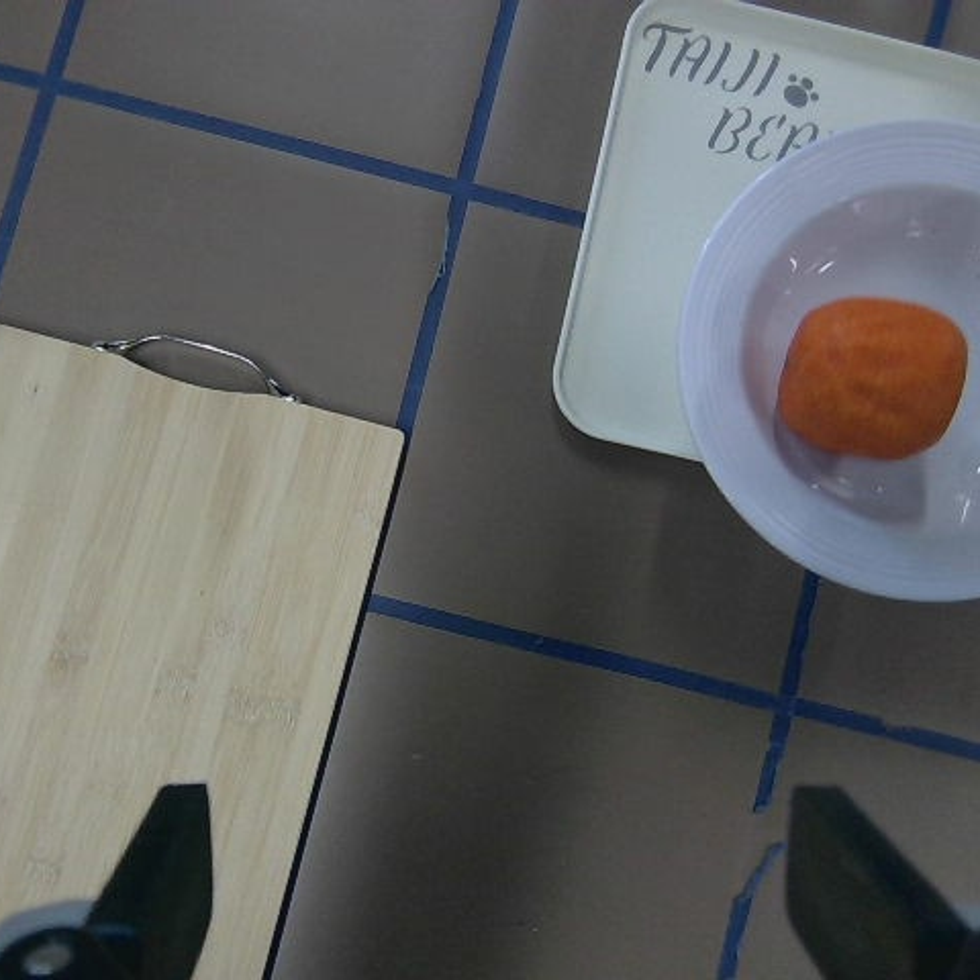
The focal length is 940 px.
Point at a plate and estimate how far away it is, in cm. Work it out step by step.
Position in the image: (919, 213)
Endpoints: (863, 127), (863, 589)
Apparent size = 589 − 127 = 462 px
Physical size ≈ 21.0 cm
Distance = focal length × physical size ÷ apparent size = 940 × 21.0 ÷ 462 = 42.7 cm
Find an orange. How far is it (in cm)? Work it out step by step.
Position in the image: (874, 372)
Endpoints: (860, 454), (886, 299)
Apparent size = √((886 − 860)² + (454 − 299)²) = 157 px
Physical size ≈ 7.0 cm
Distance = focal length × physical size ÷ apparent size = 940 × 7.0 ÷ 157 = 41.9 cm
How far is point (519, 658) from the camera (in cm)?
51.7
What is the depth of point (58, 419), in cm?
51.3
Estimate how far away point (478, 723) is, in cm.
51.4
